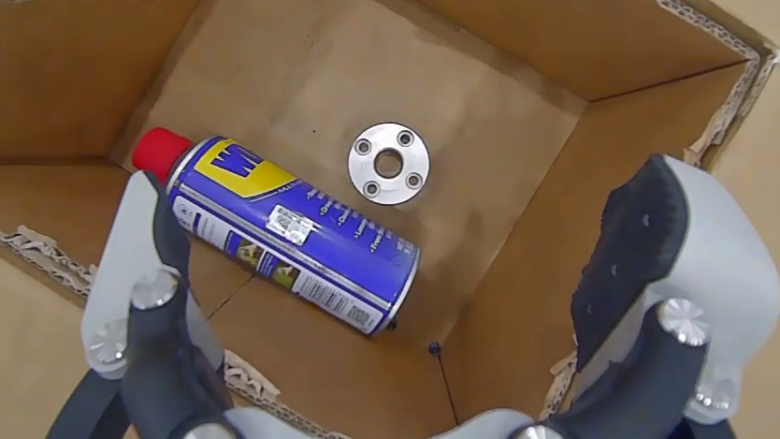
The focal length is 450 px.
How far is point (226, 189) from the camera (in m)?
0.266
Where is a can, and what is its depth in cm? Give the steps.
Pixel: (282, 228)
Edges: (137, 144), (404, 299)
Size in pixels = sqrt((404 - 137)^2 + (299 - 144)^2) = 309 px
Real size ≈ 19.7 cm
Distance from the camera = focal length * real size / size in pixels = 450 * 19.7 / 309 = 28.7 cm
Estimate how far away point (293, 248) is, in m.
0.264
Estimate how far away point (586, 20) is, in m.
0.228
